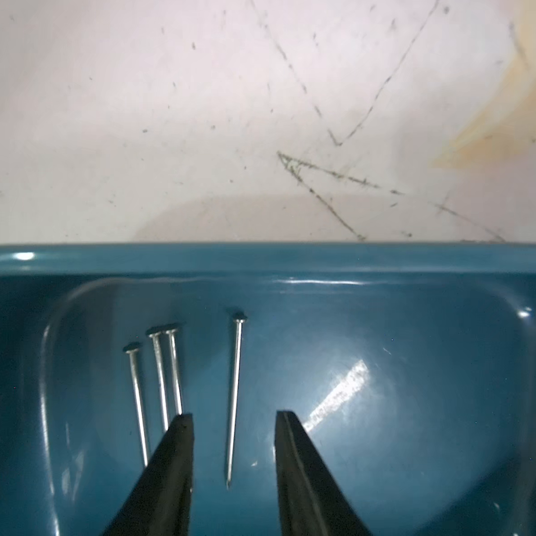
How far to the side of the end effector does the storage box seen at (275,259) lie? Use millimetres. Roughly is fine.
-> Right by 8mm
Tell me the up/down offset of the storage box seen at (275,259) relative to the end effector's line of sight in the wrist image.
(A) down by 61mm
(B) up by 61mm
-> B
